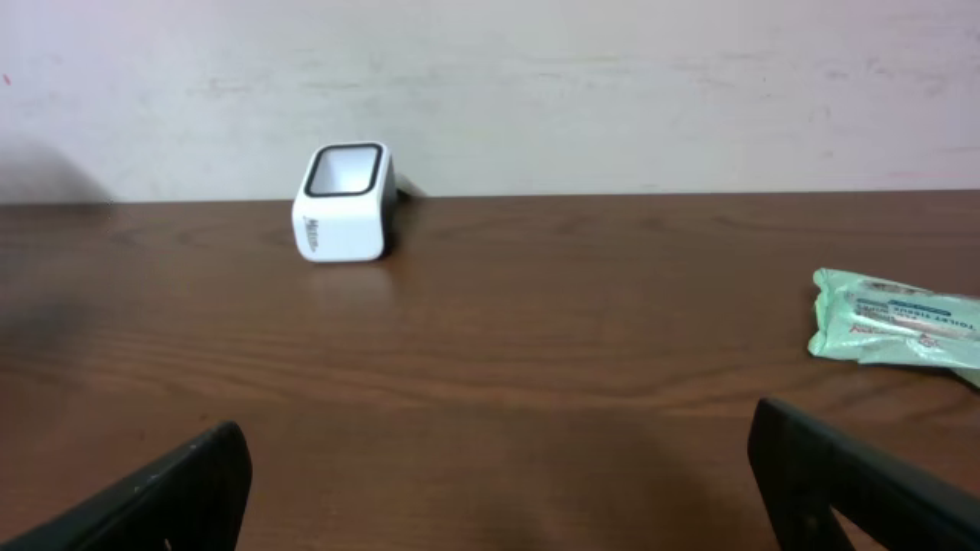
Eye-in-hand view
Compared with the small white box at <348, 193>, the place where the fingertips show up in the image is lower.
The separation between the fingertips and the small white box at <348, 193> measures 412 millimeters.
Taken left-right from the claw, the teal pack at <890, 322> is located 264 millimeters to the right.
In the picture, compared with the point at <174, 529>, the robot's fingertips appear higher.
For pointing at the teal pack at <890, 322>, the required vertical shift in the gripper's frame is down.
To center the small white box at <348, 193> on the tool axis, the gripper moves 132 millimeters to the left and 55 millimeters down.
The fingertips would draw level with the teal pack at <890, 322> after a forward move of 211 millimeters.
